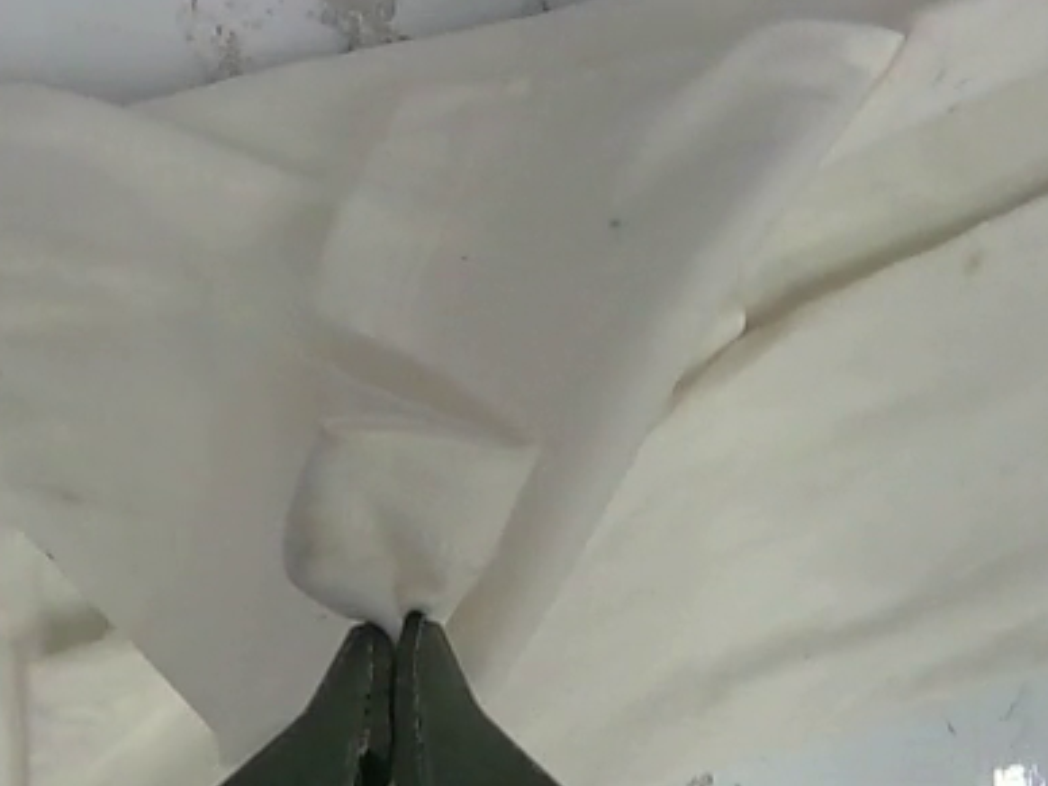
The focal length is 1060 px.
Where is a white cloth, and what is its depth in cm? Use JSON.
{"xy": [352, 322], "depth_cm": 27.3}
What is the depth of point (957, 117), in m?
0.298
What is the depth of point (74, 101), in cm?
26.4
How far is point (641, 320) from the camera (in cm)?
24.9
